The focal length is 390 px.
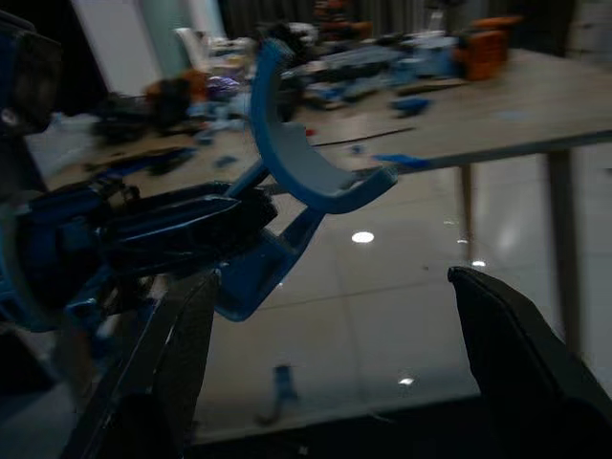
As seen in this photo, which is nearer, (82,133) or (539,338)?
(539,338)

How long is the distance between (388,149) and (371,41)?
0.504 m

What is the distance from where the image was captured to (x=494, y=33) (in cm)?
82.5

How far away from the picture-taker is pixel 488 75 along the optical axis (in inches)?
33.69

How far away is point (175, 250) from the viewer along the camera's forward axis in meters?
0.156

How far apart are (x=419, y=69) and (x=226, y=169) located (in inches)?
21.03

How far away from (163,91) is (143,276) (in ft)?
2.707

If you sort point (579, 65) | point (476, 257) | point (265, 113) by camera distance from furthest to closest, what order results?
point (476, 257)
point (579, 65)
point (265, 113)

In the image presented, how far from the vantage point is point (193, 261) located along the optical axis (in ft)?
0.522

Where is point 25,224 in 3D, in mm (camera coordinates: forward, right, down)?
(154, -112, 1)

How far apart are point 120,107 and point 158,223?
84.6 cm

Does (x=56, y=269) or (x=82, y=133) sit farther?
(x=82, y=133)

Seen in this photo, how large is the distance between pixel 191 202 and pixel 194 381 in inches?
3.48

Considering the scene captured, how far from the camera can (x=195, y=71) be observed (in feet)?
2.999

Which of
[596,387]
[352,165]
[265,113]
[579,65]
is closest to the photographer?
[596,387]

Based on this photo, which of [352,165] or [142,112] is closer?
[352,165]

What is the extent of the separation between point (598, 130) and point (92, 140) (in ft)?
3.047

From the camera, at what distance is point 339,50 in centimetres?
93.5

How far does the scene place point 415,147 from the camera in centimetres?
55.2

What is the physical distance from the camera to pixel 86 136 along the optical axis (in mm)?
863

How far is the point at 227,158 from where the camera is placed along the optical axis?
26.93 inches

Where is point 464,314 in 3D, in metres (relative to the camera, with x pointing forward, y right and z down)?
(0.101, 0.041, 0.024)

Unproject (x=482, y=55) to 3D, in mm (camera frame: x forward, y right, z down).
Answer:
(837, 381, -355)
